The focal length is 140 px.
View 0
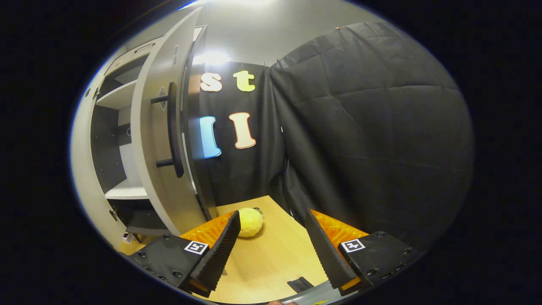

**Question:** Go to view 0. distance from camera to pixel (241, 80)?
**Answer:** 96.7 centimeters

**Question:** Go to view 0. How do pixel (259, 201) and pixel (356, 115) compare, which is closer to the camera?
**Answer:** Pixel (356, 115)

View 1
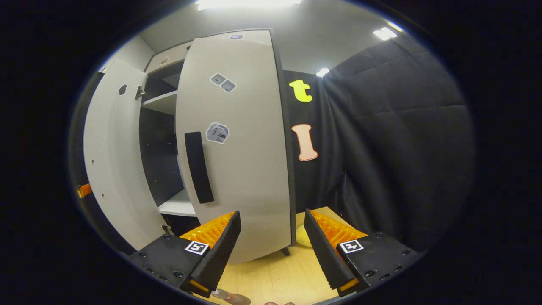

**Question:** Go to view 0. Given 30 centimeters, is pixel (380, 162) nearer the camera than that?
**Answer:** Nope

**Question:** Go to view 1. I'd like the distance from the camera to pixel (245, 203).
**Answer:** 31.4 centimeters

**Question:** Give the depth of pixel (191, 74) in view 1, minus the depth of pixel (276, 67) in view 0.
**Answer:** -73.3 centimeters

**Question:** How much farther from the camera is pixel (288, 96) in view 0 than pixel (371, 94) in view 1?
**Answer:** 30.5 centimeters

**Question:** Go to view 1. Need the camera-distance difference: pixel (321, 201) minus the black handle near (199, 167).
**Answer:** 74.1 centimeters

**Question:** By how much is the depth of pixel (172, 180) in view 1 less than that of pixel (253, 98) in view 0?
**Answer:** 54.3 centimeters

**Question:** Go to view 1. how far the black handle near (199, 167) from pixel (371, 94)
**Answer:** 98.0 centimeters

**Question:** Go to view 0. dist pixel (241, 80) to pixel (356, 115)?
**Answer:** 94.3 centimeters

